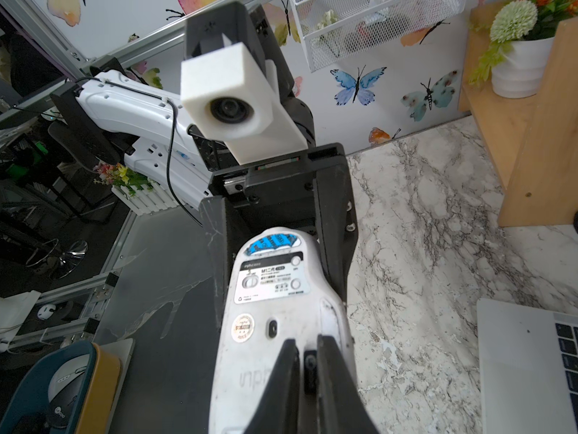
Prompt: How far forward until the jaws are level with the silver laptop (mm)? Answer in a sentence.
Response: The axial distance from the jaws to the silver laptop is 143 millimeters.

Prompt: The silver laptop is the target. How far do I shift sideways and vertically to align (mm)? Answer in a sentence.
Response: To center the silver laptop on the tool axis, the gripper moves 345 millimeters right and 222 millimeters down.

